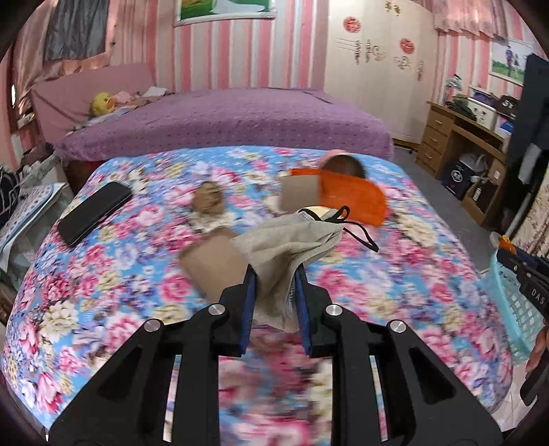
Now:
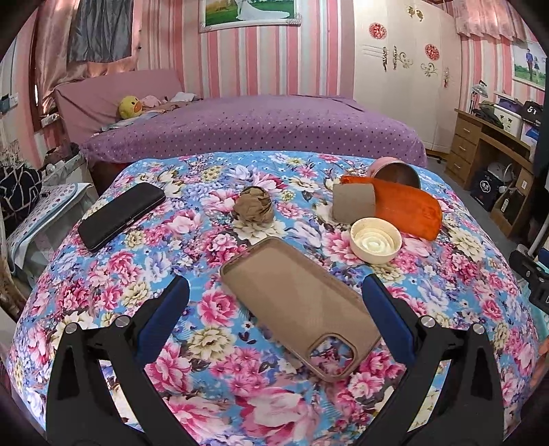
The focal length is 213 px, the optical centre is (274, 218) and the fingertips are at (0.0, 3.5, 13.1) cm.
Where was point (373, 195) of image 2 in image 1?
[317, 185]
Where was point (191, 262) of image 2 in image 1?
[155, 250]
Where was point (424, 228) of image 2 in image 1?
[370, 215]
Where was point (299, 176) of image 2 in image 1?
[253, 170]
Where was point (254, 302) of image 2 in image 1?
[205, 282]
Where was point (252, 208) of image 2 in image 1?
[205, 201]
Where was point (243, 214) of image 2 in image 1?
[199, 206]
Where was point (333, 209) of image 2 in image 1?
[282, 200]
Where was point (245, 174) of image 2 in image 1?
[205, 169]
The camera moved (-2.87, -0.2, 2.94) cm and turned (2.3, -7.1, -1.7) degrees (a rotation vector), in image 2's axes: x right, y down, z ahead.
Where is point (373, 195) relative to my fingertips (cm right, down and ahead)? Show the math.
Match in image 1: (317, 185)
Lens distortion: too large to triangulate
Depth by eye: about 24.0 cm
Right of the camera: about 12.2 cm
Down from the camera: about -2.8 cm
Offset = (right, down, depth) - fingertips = (12.2, -2.8, 24.0) - (0.0, 3.5, 13.1) = (12.2, -6.3, 10.9) cm
If I closed now, would that point be between the fingertips? no
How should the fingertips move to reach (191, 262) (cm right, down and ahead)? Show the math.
Match in image 1: (155, 250)
Lens distortion: too large to triangulate
Depth by eye: about 20.8 cm
Right of the camera: about -8.6 cm
Down from the camera: about 4.6 cm
Offset = (right, down, depth) - fingertips = (-8.6, 4.6, 20.8) - (0.0, 3.5, 13.1) = (-8.6, 1.1, 7.7) cm
If I closed now, would that point be between the fingertips? no
